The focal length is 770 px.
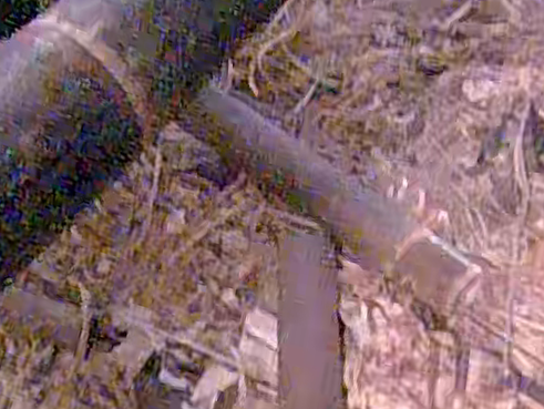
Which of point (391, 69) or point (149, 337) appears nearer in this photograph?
point (149, 337)

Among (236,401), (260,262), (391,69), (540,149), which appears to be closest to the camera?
(236,401)

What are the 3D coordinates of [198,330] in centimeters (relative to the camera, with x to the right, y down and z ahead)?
(-6.3, 10.9, 67.0)

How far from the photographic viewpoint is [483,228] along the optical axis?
72.3 centimetres

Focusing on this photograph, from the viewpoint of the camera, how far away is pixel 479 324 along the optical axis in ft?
2.136

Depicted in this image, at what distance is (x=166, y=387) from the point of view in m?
0.633

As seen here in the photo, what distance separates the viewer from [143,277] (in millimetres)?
713

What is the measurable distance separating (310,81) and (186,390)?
0.387m

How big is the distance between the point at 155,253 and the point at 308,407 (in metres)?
0.214

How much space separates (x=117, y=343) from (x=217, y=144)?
0.233m

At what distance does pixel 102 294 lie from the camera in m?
0.694

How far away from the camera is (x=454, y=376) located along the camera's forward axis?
2.033 ft

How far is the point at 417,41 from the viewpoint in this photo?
913mm

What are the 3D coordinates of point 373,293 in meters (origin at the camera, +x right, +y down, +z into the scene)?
(0.087, 0.076, 0.659)

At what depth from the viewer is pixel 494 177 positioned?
0.776m

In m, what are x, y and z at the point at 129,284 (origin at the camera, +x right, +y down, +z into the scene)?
(-0.130, 0.073, 0.706)

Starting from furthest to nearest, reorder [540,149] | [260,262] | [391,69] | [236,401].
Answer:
[391,69] → [540,149] → [260,262] → [236,401]

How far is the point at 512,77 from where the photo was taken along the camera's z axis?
85.7cm

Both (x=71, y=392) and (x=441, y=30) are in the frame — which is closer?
(x=71, y=392)

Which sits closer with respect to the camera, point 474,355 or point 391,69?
point 474,355

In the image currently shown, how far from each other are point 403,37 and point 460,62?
0.075 m

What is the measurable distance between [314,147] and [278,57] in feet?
0.462

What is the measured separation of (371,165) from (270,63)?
178 mm
